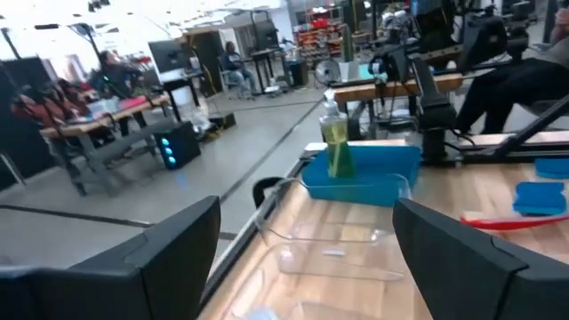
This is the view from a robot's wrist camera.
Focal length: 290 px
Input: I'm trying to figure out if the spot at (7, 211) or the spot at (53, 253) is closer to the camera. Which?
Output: the spot at (53, 253)
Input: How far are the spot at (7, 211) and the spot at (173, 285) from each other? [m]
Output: 4.79 meters
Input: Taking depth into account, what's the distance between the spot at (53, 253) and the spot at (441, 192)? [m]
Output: 3.03 meters
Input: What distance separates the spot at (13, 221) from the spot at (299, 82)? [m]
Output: 4.80 meters
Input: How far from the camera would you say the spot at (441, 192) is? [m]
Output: 0.68 meters
